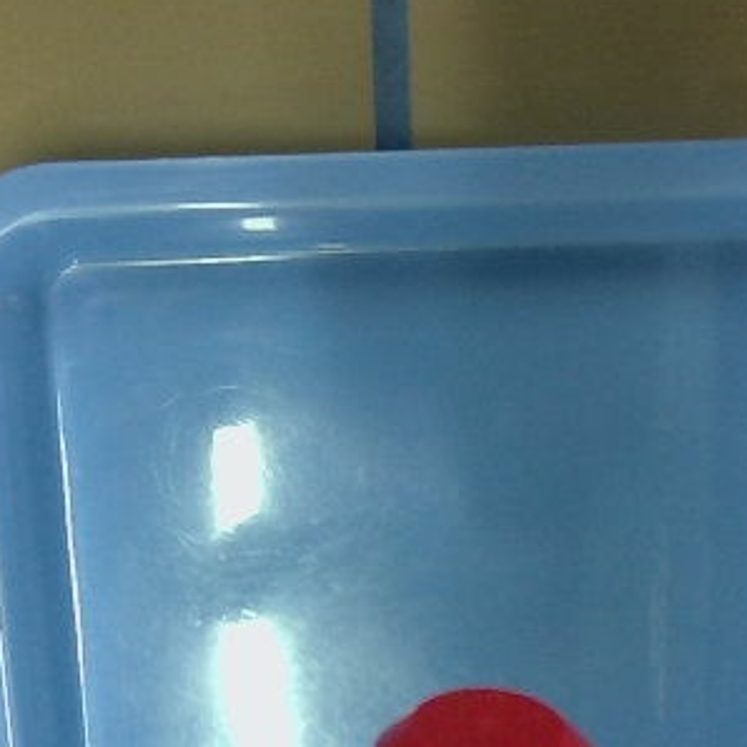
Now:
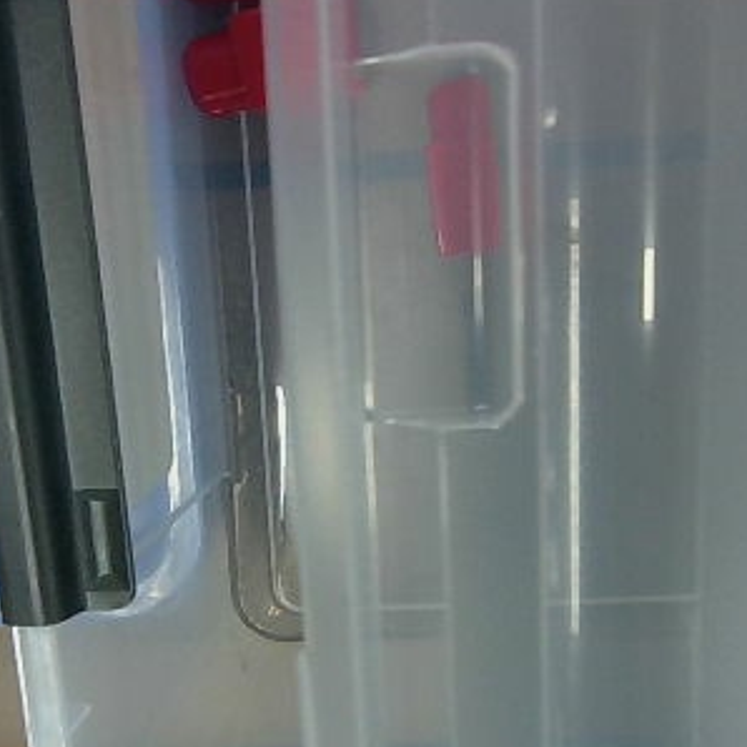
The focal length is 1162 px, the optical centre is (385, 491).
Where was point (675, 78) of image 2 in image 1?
out of view
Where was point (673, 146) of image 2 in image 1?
out of view
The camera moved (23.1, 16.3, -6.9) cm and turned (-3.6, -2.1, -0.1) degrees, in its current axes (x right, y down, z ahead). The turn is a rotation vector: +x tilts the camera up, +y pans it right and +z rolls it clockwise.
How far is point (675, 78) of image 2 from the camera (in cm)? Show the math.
In image 1: out of view, so can't triangulate
Estimated depth ≈ 41.2 cm
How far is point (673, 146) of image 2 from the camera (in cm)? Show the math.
In image 1: out of view, so can't triangulate
Estimated depth ≈ 41.8 cm
